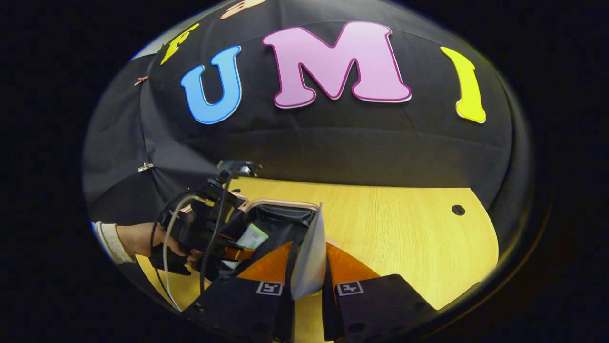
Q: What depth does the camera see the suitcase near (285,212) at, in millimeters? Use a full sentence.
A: Along the camera's viewing axis, the suitcase near (285,212) is 387 millimeters out.
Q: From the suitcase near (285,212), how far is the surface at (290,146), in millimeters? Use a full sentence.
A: Measured in 3D, the distance from the suitcase near (285,212) to the surface at (290,146) is 235 millimeters.
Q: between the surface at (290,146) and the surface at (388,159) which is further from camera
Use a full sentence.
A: In terms of distance to the camera, between the surface at (290,146) and the surface at (388,159) the larger belongs to the surface at (290,146).
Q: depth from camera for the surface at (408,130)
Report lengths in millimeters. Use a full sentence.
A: The distance between the lens and the surface at (408,130) is 325 millimeters.
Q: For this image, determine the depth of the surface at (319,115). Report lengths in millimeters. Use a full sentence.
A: Relative to the camera, the surface at (319,115) sits at a depth of 379 millimeters.
